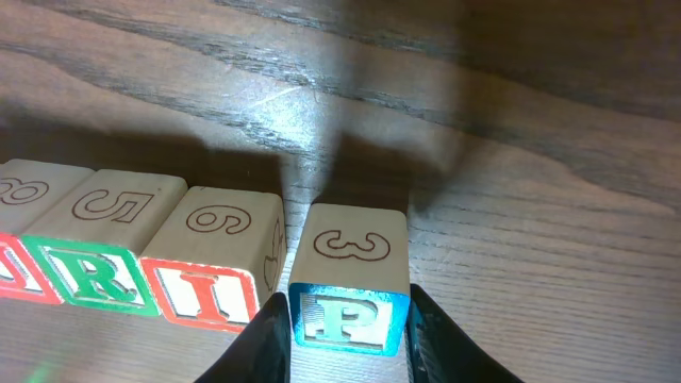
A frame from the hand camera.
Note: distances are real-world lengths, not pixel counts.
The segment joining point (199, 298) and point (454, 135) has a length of 79 millimetres.
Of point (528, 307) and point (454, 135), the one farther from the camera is point (528, 307).
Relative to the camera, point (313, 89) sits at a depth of 85 millimetres.
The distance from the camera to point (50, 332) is 183 millimetres.
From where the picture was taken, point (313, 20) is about 76 millimetres away.
